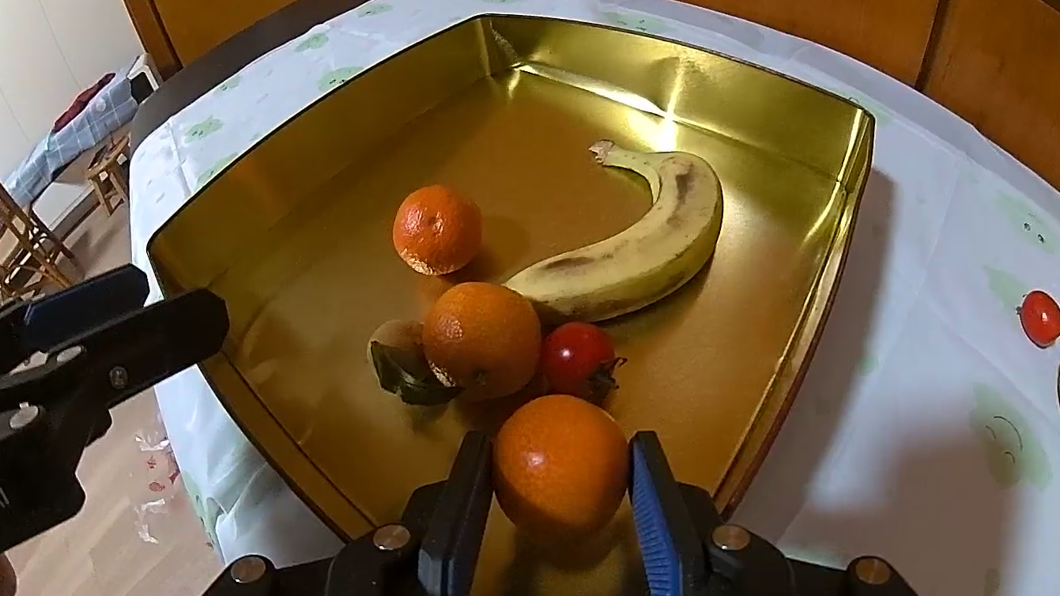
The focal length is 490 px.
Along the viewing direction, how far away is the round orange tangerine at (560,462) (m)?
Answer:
0.103 metres
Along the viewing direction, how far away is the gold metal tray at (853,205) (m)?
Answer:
0.156 metres
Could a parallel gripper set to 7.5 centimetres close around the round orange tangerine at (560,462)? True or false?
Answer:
true
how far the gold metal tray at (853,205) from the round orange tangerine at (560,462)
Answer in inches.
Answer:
5.6 inches
